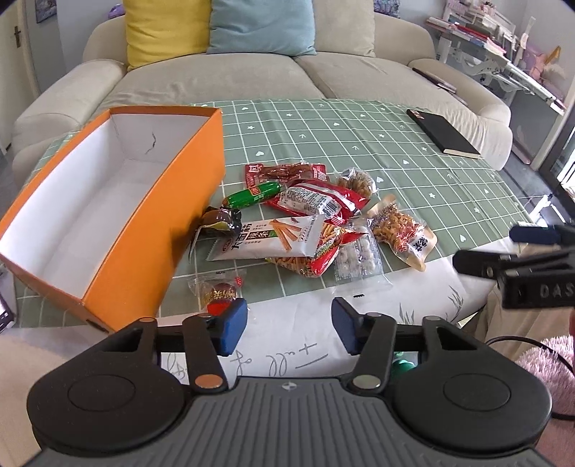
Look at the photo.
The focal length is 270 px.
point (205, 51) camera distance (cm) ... 86.5
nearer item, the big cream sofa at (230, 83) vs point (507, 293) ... point (507, 293)
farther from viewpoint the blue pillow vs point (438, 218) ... blue pillow
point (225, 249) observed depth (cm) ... 30.6
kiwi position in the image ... Not in frame.
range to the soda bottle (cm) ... Not in the image.
